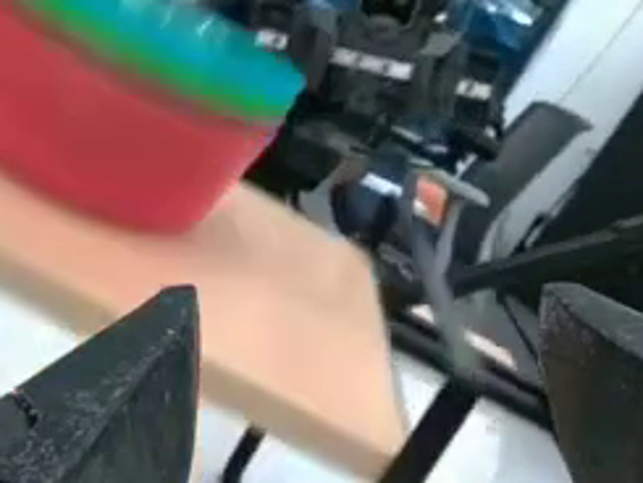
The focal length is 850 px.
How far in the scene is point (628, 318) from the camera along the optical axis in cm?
9.4

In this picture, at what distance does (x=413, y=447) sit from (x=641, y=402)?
16.9cm

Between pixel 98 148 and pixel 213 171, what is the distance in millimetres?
42

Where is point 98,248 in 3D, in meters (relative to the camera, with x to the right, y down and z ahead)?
(-0.069, 0.002, 0.261)

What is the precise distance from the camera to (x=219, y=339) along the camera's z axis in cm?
25.3

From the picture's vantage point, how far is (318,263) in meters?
0.372

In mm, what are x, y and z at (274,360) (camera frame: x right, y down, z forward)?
(-15, 36, 261)

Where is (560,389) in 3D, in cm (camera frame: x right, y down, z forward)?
(2.8, 1.7, 10.1)

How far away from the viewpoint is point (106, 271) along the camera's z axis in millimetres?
250

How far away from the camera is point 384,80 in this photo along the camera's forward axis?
0.610 metres

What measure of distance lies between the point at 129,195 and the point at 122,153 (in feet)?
0.056

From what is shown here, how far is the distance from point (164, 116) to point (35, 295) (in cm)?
6.6

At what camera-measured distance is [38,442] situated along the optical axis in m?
0.066

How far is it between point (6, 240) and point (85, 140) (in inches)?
1.66

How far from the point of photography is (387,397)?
28.4cm

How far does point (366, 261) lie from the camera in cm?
42.0

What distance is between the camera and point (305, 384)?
258 mm
